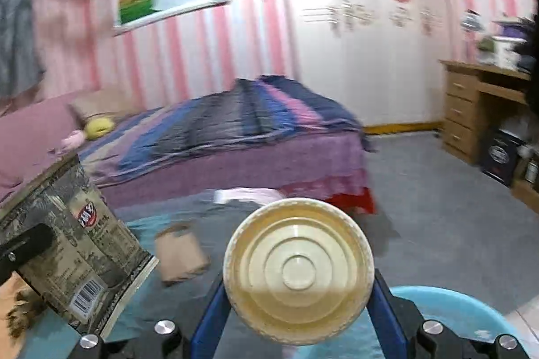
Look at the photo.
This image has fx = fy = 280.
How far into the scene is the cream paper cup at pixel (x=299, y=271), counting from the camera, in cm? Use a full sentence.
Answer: The z-distance from the camera to the cream paper cup at pixel (x=299, y=271) is 11.1 centimetres.
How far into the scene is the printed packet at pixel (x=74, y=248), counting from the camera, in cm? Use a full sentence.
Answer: The z-distance from the camera to the printed packet at pixel (x=74, y=248) is 14.7 centimetres.
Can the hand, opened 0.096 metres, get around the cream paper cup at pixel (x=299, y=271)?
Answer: yes
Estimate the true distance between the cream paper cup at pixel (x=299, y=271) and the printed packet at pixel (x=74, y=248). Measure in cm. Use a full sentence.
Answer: distance from the cream paper cup at pixel (x=299, y=271) to the printed packet at pixel (x=74, y=248) is roughly 16.5 centimetres
